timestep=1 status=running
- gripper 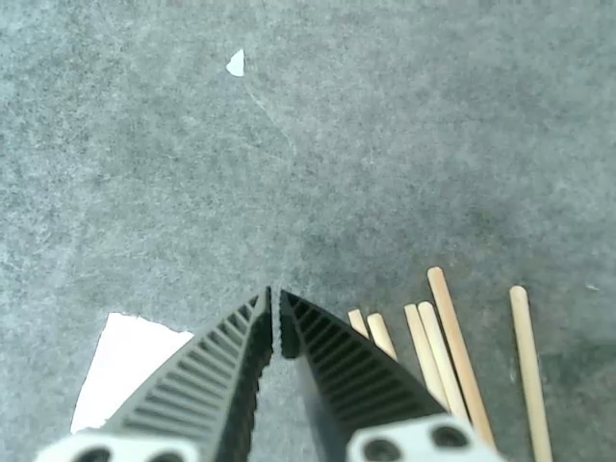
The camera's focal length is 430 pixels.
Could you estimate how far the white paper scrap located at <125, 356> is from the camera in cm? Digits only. 17.1
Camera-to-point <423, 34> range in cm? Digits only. 17.3
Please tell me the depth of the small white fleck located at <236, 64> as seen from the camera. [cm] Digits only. 17.4
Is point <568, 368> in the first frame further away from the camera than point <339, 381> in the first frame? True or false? True
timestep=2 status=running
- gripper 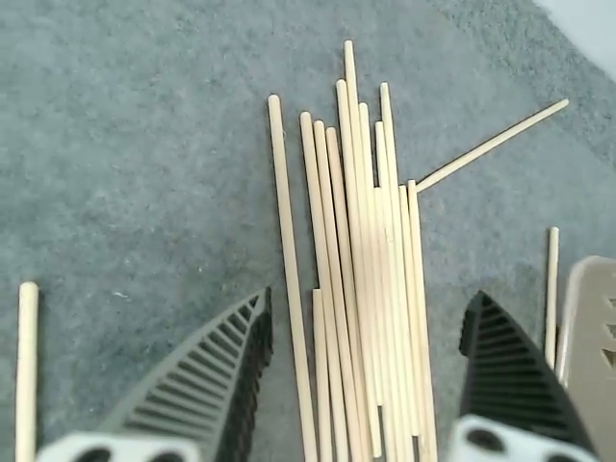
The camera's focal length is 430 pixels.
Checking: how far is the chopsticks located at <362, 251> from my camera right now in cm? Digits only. 22.8
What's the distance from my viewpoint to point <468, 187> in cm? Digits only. 28.3
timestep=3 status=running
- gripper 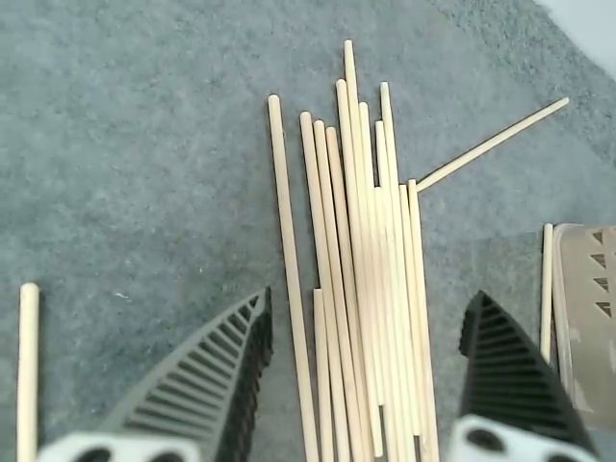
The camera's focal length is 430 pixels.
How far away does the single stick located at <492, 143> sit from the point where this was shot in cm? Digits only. 30.1
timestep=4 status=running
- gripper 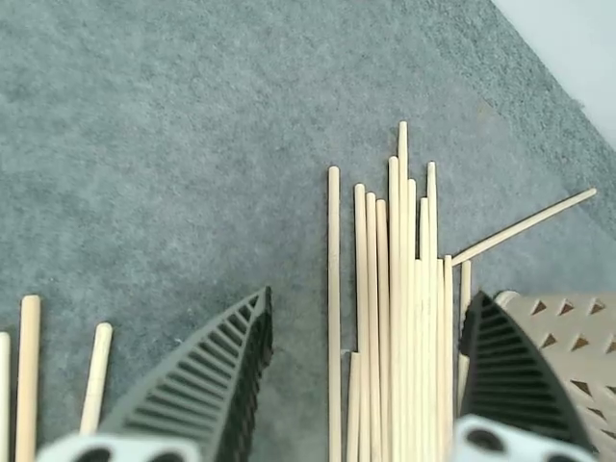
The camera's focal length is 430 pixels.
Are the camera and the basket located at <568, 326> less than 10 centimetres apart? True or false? False
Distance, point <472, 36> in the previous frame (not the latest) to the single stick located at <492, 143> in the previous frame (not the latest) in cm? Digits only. 7.8
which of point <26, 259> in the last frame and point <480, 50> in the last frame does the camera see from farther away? point <480, 50> in the last frame
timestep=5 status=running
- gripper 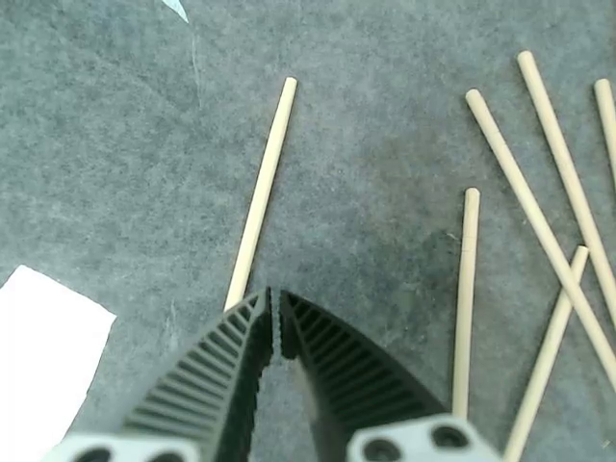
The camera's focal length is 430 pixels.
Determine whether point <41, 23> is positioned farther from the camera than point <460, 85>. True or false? False
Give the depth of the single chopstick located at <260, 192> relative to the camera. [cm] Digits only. 16.3
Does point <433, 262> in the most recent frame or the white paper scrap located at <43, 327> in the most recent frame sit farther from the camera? point <433, 262> in the most recent frame
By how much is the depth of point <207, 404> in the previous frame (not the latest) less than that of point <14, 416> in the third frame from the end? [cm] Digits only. 6.4
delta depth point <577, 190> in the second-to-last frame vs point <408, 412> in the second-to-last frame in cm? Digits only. 13.2
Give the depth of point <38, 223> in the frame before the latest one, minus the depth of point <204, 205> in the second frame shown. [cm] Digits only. -3.1
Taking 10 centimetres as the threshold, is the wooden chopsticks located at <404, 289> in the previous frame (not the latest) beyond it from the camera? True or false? True
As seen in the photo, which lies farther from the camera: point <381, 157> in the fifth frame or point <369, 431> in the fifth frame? point <381, 157> in the fifth frame
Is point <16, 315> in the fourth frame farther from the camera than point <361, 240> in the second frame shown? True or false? False
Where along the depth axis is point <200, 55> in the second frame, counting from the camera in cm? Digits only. 20.2
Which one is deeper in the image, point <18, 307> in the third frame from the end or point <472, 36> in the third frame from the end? point <472, 36> in the third frame from the end
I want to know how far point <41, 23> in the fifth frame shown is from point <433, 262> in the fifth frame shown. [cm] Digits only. 16.9
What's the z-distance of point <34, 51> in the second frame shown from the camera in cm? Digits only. 16.8
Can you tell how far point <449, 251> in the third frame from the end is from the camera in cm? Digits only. 26.6
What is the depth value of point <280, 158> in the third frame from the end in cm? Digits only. 21.3
